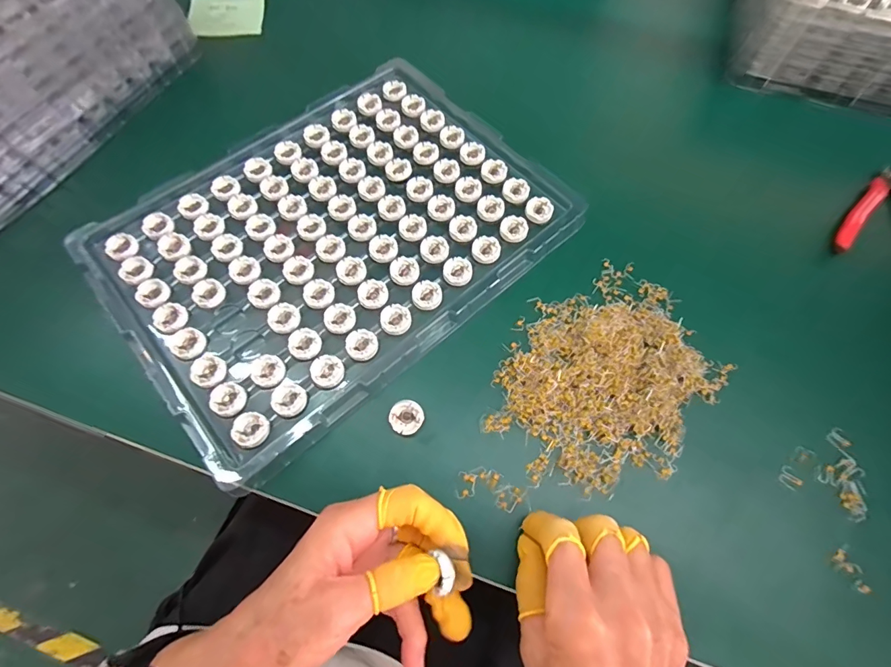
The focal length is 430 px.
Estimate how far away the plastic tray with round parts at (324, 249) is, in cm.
35.6
